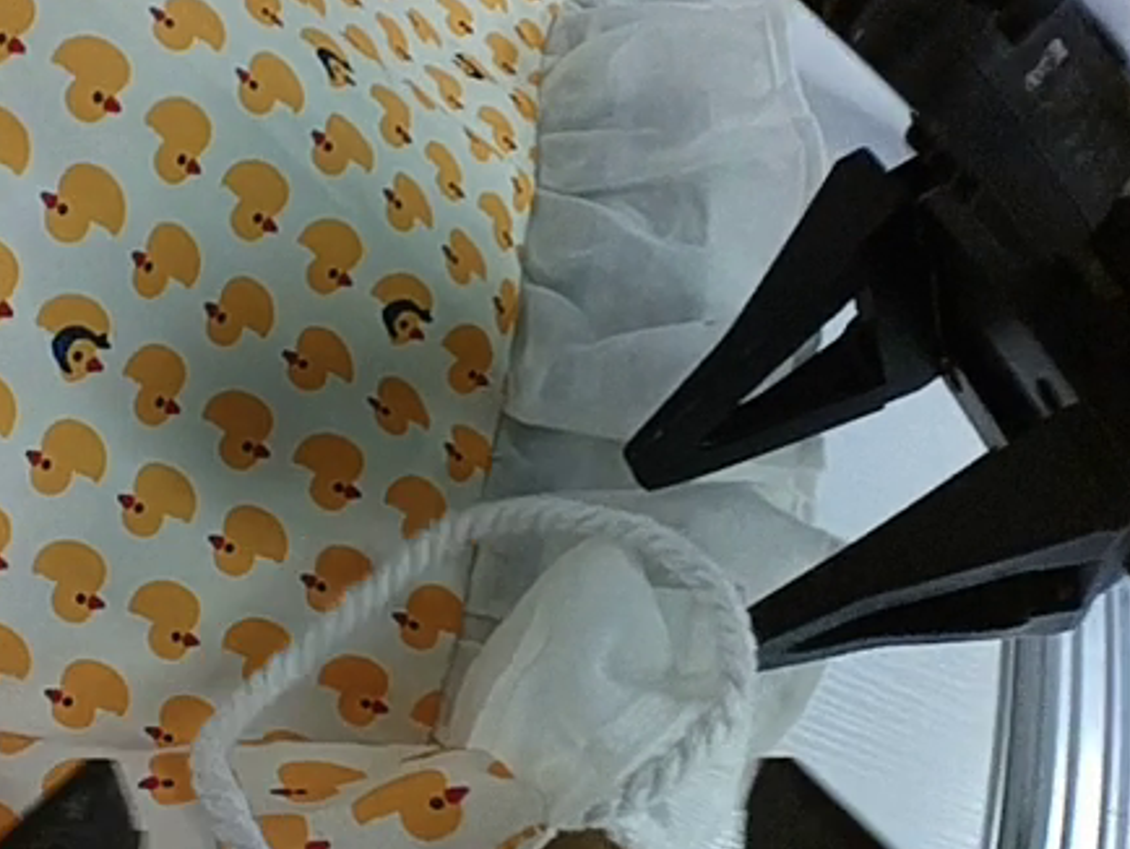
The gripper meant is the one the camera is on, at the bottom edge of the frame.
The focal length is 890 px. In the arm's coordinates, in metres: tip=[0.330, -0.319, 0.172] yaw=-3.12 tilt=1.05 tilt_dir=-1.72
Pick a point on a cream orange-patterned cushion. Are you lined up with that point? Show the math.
Cream orange-patterned cushion: at (87, 136)
Going straight down, the gripper lands at: (383, 827)
Offset right in the image ≈ -0.065 m
Offset up in the image ≈ 0.111 m
Image right, in the arm's axes = (cos(yaw), sin(yaw)) = (cos(-3.12), sin(-3.12)) = (-1.000, -0.022)
Image up, in the arm's axes = (-sin(yaw), cos(yaw)) = (0.022, -1.000)
Move = offset right * image right + offset up * image up = -0.065 * (-1.000, -0.022) + 0.111 * (0.022, -1.000) = (0.067, -0.110) m
New position = tip + move = (0.330, -0.319) + (0.067, -0.110) = (0.397, -0.429) m
Length of the move = sqrt(0.067^2 + (-0.110)^2) = 0.129 m
Lined up (within 0.02 m)? 0.129 >= 0.02, so no
